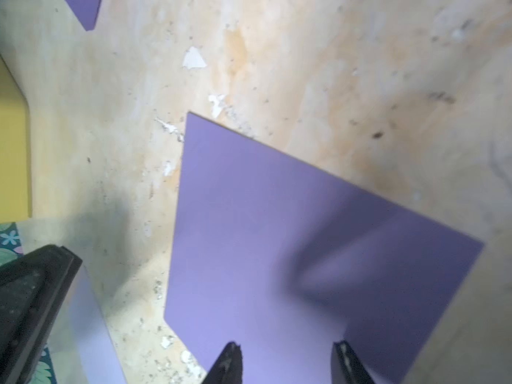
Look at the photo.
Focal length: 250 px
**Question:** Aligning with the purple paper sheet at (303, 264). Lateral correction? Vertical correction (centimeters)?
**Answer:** 1 centimeter right, then 2 centimeters up

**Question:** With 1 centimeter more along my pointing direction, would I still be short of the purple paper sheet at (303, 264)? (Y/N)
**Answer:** Y

